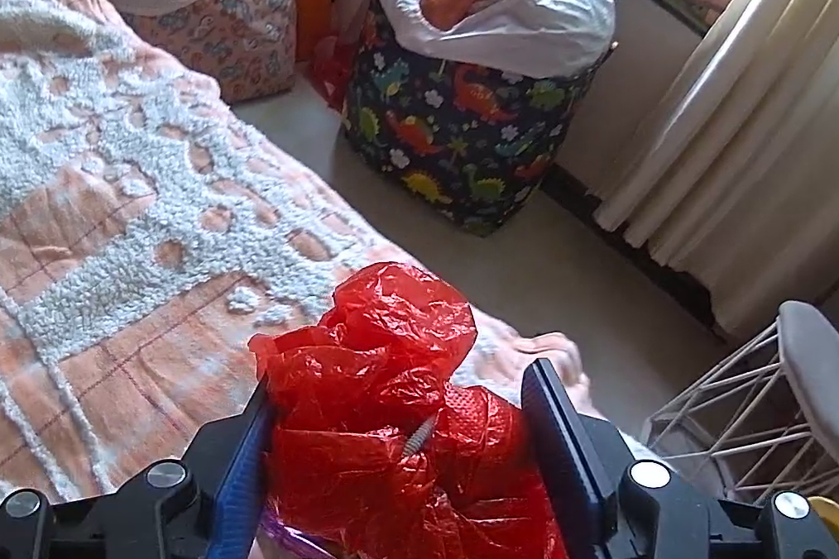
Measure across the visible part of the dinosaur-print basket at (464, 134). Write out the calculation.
True size ≈ 50.0 cm
Edges: (348, 87), (560, 144)
Apparent size = sqrt((560 - 348)^2 + (144 - 87)^2) = 220 px
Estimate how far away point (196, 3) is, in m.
0.92
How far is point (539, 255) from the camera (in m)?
1.25
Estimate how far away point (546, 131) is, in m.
1.01
